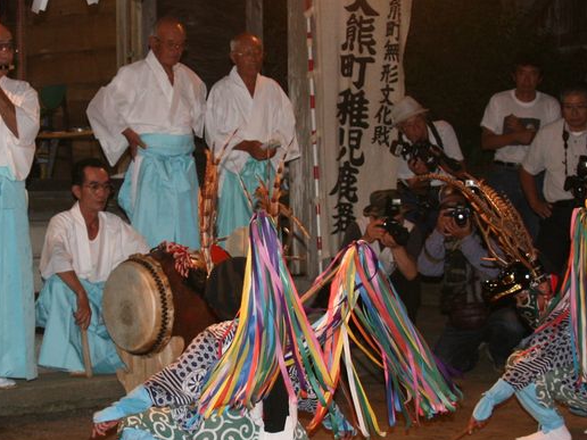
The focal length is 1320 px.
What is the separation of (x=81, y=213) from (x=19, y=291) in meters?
0.62

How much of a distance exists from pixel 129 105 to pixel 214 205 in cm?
279

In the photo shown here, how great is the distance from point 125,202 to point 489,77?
19.9 ft

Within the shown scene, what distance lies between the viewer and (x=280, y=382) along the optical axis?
5.31m

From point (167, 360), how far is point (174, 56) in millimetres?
2672

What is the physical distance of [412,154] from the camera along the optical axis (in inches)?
357

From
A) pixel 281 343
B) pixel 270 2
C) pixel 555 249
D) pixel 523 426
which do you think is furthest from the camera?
pixel 270 2

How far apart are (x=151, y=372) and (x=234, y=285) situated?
6.05 feet

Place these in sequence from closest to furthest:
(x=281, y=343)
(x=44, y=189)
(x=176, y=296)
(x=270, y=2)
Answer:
1. (x=281, y=343)
2. (x=176, y=296)
3. (x=44, y=189)
4. (x=270, y=2)

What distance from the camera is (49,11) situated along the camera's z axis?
1372 centimetres

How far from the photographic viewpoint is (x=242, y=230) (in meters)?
6.15

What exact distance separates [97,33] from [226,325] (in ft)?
26.9

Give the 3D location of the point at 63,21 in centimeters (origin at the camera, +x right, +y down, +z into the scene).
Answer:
(-235, -203, 1351)

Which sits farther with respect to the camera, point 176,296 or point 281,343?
point 176,296

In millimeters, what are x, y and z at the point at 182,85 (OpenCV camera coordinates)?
(-769, -930, 9188)

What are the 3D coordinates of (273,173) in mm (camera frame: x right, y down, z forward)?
(-146, -341, 9683)

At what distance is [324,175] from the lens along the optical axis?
9.79 metres

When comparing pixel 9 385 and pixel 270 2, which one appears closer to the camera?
pixel 9 385

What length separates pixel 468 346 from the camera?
863 centimetres

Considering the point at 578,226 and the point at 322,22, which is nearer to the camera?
the point at 578,226

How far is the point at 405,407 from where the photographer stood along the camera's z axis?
6087 millimetres

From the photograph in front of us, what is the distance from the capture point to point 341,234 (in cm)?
989

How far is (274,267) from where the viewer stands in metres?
5.36
